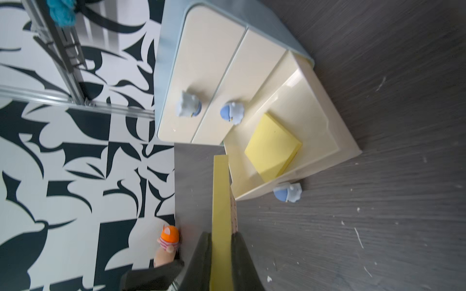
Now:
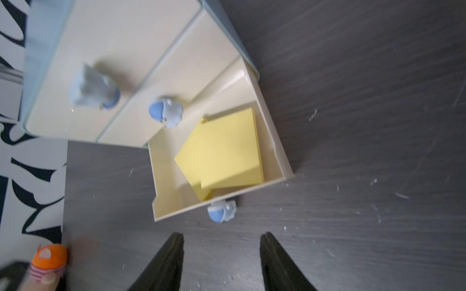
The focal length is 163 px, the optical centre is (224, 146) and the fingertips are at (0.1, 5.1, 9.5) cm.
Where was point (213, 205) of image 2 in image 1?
[277, 187]
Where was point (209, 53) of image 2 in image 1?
[258, 59]
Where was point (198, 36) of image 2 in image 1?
[247, 49]
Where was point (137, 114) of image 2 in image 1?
[213, 118]
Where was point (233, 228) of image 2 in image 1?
[302, 211]
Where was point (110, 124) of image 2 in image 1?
[198, 127]
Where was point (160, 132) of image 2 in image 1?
[231, 130]
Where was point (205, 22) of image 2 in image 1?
[250, 37]
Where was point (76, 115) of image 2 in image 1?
[180, 122]
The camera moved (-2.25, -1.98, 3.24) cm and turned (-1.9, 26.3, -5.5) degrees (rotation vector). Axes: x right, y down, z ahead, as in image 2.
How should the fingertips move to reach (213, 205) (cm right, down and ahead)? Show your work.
Same point in image 1: (277, 187)
Lens distortion: small
Corrected for the turn = (277, 187) rotated by (1.9, -26.3, 5.5) degrees = (197, 181)
Disparity in y = 181 − 205 = -24 px
Pixels from centre = 181 − 146 = 35 px
Depth = (focal length × move down − pixels from centre × move ahead) ÷ disparity = (163 × (-1.98) − 35 × 3.24) ÷ (-24) = (-322.74 − 113.4) ÷ (-24) = -436.14 ÷ (-24) = 18.2 cm
Right of the camera ≈ -1.3 cm
Down from the camera ≈ 6.1 cm
Offset = (right, down, depth) − fingertips = (-1.3, 6.1, 18.2) − (0.1, 5.1, 9.5) = (-1.4, 1.0, 8.7) cm
If I closed now, would that point be between the fingertips? no
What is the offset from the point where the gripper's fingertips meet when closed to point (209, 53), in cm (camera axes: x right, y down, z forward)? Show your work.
Same point in image 1: (258, 59)
Lens distortion: small
Corrected for the turn = (258, 59) rotated by (1.9, -26.3, 5.5) degrees = (191, 52)
Disparity in x = 191 − 209 = -18 px
Pixels from centre = 191 − 224 = -33 px
Depth = (focal length × move right − pixels from centre × move ahead) ÷ disparity = (163 × (-2.25) − (-33) × 3.24) ÷ (-18) = (-366.75 − (-106.92)) ÷ (-18) = -259.83 ÷ (-18) = 14.4 cm
Right of the camera ≈ -1.4 cm
Down from the camera ≈ -7.7 cm
Offset = (right, down, depth) − fingertips = (-1.4, -7.7, 14.4) − (0.1, 5.1, 9.5) = (-1.5, -12.8, 4.9) cm
If I closed now, would that point be between the fingertips? no
